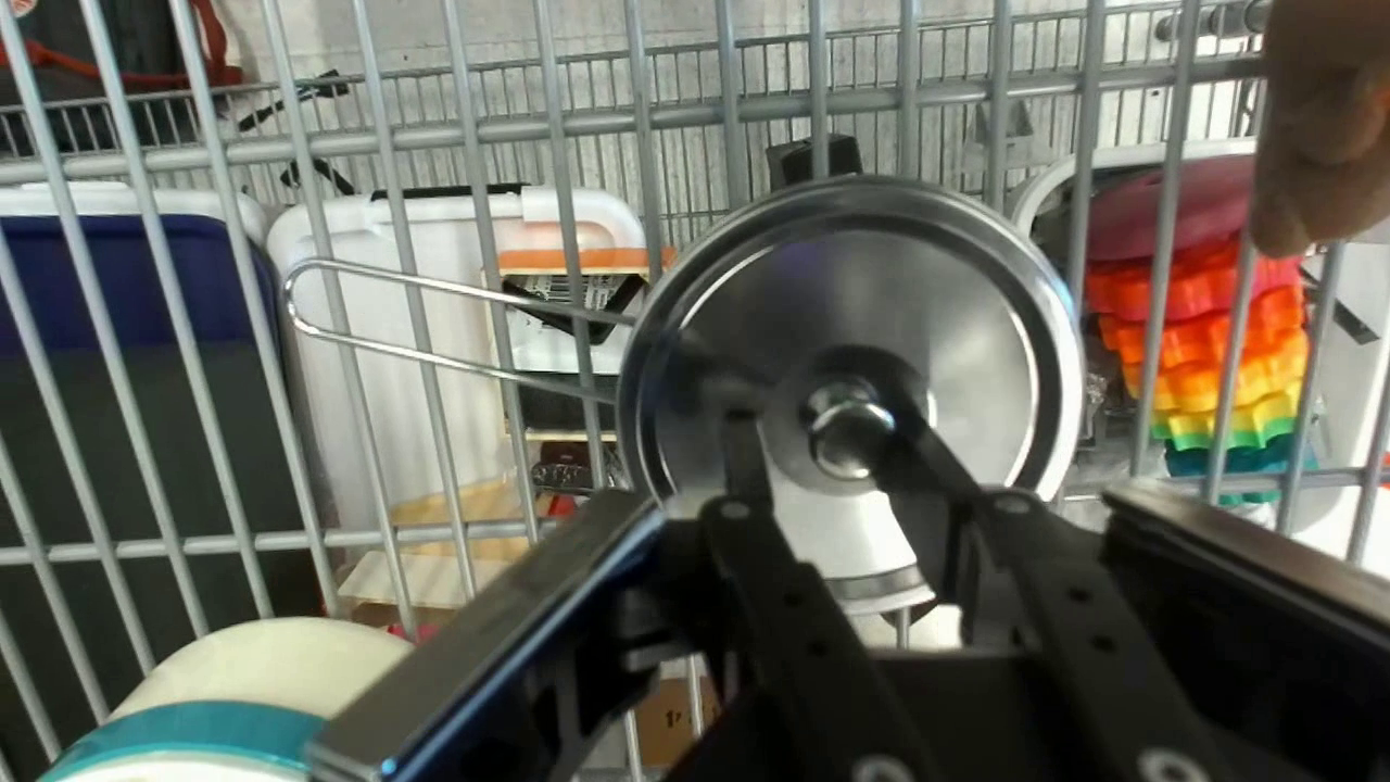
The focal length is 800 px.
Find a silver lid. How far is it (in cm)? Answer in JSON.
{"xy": [866, 286], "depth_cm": 17.6}
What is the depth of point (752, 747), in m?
0.08
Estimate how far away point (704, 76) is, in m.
0.80
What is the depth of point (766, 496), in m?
0.13
